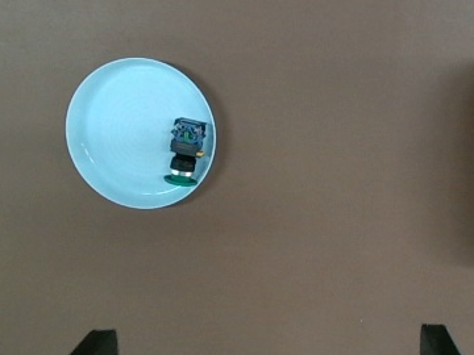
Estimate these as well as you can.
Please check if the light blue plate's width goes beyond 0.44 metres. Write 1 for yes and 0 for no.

0

